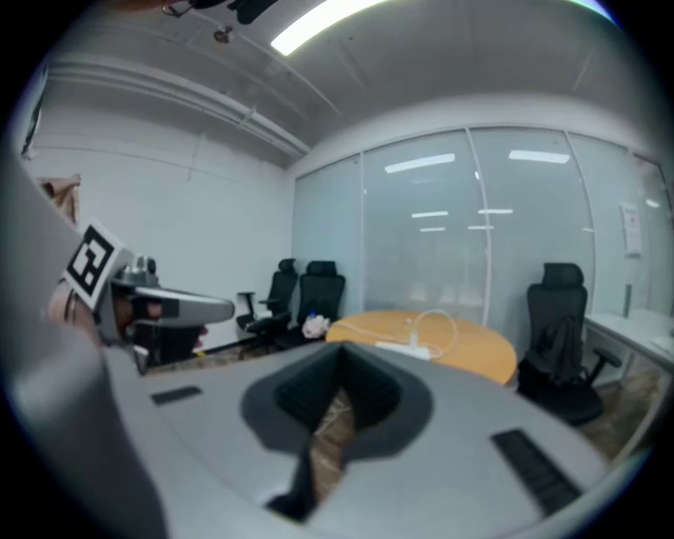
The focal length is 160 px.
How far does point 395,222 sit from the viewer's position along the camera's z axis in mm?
1362

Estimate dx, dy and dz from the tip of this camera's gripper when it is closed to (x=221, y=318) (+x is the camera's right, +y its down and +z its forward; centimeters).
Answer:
(-11.4, 0.1, 2.9)

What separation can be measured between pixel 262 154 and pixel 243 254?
151.1 centimetres

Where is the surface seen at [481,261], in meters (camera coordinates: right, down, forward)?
(1.063, -0.033, 0.963)

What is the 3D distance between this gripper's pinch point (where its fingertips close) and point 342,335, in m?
0.740

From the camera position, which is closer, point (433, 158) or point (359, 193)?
point (433, 158)

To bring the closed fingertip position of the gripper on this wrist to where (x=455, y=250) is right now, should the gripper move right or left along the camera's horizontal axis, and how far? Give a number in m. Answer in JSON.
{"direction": "right", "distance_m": 0.905}

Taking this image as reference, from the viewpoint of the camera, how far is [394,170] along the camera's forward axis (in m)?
1.353

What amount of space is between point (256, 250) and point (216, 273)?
57.7 centimetres

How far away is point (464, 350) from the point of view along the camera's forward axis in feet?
1.819

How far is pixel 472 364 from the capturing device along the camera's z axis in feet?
1.430

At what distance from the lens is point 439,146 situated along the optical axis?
1.097 m

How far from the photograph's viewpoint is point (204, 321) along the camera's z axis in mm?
121

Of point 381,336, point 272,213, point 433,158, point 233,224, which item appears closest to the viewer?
point 381,336

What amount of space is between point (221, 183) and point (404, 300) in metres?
2.391

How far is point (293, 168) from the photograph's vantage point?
2196 mm

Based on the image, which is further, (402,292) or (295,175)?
(295,175)

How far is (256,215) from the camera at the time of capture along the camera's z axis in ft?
6.254

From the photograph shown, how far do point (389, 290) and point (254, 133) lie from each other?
7.928 feet

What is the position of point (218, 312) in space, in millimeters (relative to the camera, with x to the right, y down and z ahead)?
(-121, 46, 132)

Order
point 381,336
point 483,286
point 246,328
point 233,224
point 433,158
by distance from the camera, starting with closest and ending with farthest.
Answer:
point 381,336
point 483,286
point 433,158
point 246,328
point 233,224

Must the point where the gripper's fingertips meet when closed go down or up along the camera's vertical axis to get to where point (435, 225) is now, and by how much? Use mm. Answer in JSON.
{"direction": "up", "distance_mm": 382}

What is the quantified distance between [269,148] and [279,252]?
5.342 feet

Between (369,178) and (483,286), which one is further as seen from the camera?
(369,178)

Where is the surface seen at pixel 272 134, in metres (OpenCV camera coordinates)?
(-0.883, -1.708, 1.612)

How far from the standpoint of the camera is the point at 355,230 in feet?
5.234

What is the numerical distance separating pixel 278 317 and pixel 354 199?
4.558 ft
